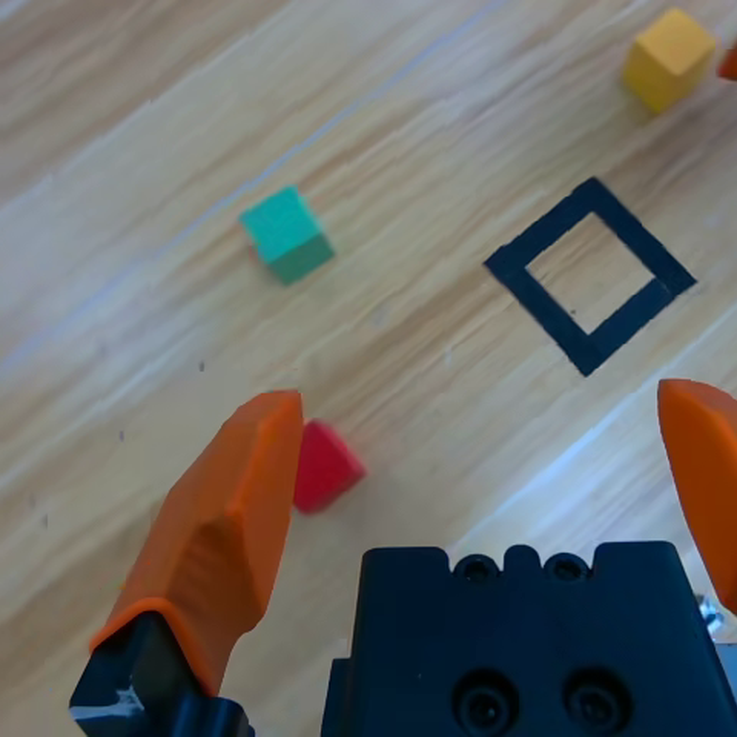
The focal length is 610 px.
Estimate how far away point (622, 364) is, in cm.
39.2
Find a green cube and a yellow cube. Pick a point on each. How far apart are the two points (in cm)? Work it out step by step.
Green cube: pixel (294, 246), depth ≈ 37.4 cm
Yellow cube: pixel (671, 52), depth ≈ 39.2 cm
Gap in the image plane ≈ 27.5 cm
Depth gap = 39.2 − 37.4 = 1.8 cm
Straight-line distance = √(gap in the image plane² + depth gap²) = √(27.5² + 1.8²) = 27.6 cm
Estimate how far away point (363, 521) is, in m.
0.377
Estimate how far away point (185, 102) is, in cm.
44.7
